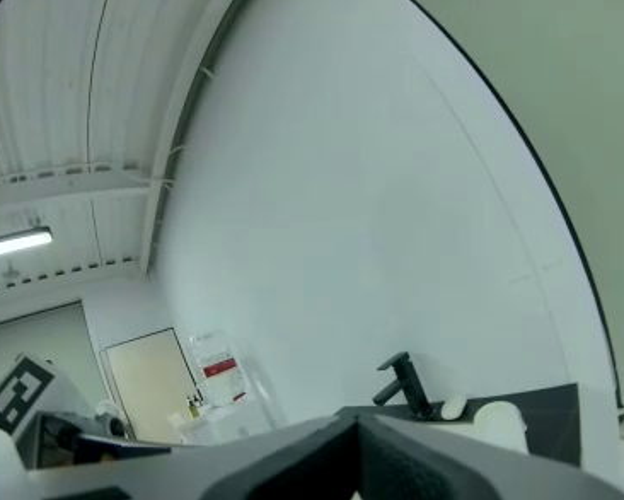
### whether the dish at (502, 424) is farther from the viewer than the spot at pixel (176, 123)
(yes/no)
no

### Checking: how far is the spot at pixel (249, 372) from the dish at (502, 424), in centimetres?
around 144.6 cm

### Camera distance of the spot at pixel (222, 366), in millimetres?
around 1350 mm

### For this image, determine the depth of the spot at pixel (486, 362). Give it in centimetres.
around 47.9 cm

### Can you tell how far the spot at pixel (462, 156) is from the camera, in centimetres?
around 50.1 cm

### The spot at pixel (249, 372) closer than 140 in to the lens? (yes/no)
yes

